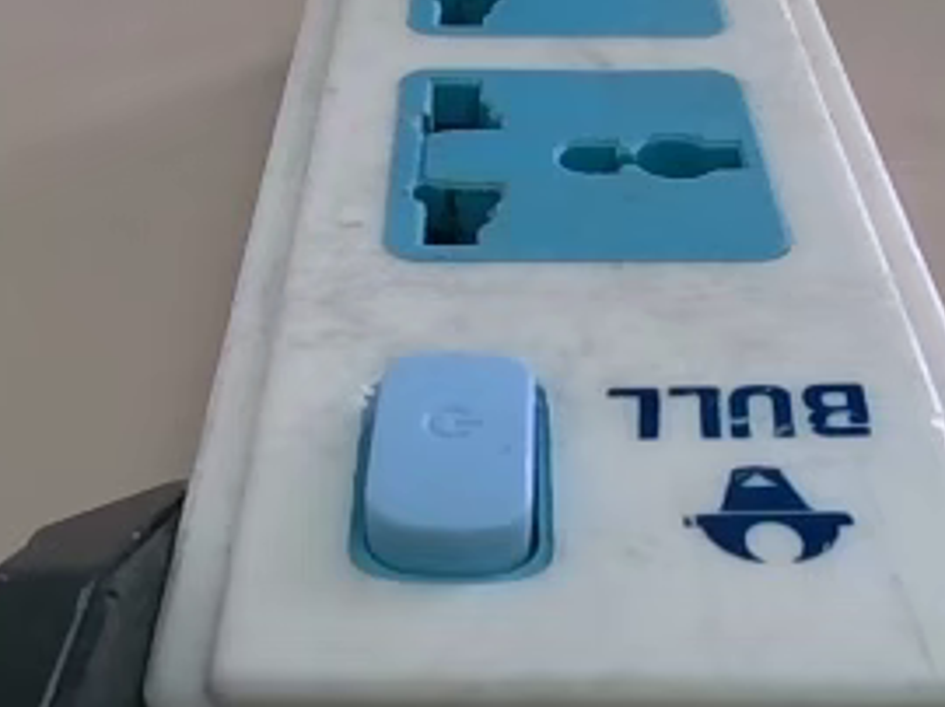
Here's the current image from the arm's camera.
If a lidar swept both from the same distance, which of the blue switch or the smooth boxy white charger would it hit with more beams?
Options: the blue switch | the smooth boxy white charger

the smooth boxy white charger

If a report wrongly lists one of the blue switch or the smooth boxy white charger as the smaller, which one does it list?
Options: the blue switch | the smooth boxy white charger

the smooth boxy white charger

